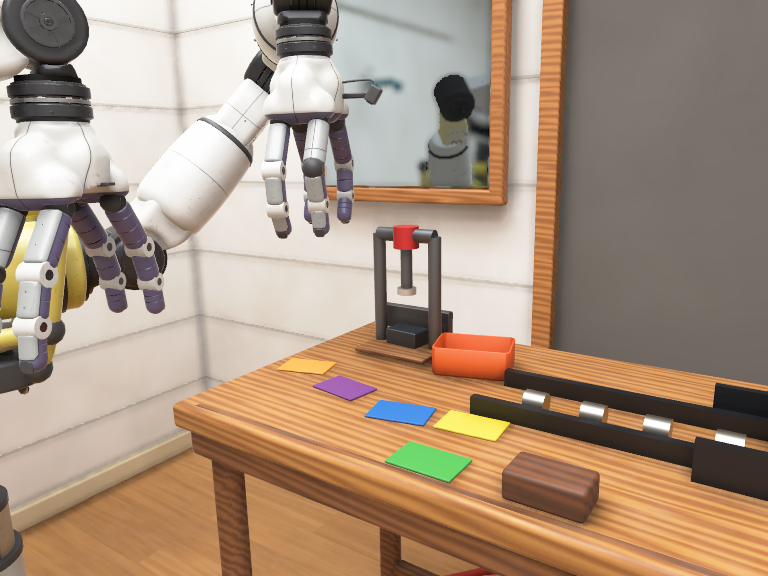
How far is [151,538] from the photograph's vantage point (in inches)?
72.80

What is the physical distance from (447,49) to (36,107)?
112.1 cm

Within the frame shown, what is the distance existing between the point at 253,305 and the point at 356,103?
2.861 ft

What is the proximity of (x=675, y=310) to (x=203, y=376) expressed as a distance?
1804 mm

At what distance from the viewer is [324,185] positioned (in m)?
0.848

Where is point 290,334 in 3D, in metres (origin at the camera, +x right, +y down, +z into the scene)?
(-0.334, 0.166, 2.133)

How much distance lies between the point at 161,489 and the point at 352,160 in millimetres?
1624

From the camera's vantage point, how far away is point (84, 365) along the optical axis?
202.7 cm

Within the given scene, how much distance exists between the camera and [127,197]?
6.861 feet

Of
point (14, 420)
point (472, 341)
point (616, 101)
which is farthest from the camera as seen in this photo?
point (14, 420)

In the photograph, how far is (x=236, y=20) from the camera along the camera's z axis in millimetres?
1985

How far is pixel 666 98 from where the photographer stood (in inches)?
51.51

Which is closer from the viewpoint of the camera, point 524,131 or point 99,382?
point 524,131

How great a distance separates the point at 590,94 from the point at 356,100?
65.6 centimetres

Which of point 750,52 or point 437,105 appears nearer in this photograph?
point 750,52

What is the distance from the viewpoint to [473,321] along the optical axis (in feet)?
5.583

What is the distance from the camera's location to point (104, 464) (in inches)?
83.78

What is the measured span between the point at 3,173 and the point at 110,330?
1.587 m

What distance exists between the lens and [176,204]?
3.988ft

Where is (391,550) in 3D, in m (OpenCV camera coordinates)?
(0.017, 0.605, 1.376)

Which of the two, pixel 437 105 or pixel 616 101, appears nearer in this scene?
pixel 616 101

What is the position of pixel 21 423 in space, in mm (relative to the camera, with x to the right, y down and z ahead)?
(-1139, 426, 1876)

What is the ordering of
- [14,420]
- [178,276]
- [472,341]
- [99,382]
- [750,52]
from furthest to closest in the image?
[178,276] → [99,382] → [14,420] → [750,52] → [472,341]
